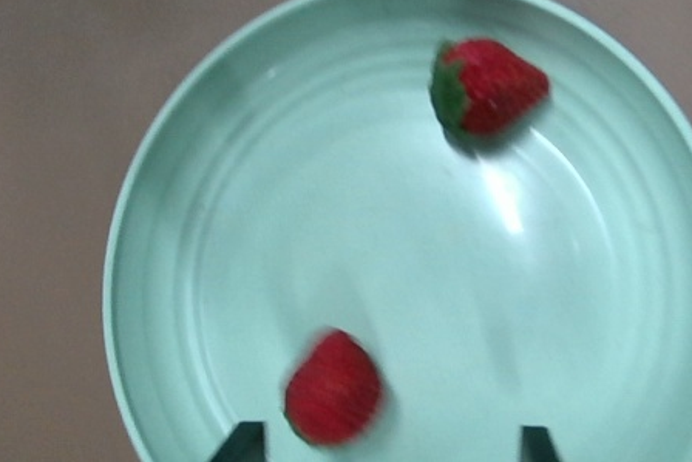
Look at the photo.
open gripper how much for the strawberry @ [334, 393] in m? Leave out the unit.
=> 0.029
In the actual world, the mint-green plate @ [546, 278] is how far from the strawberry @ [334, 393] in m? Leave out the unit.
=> 0.076
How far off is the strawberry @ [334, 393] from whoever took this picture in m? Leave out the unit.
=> 0.187
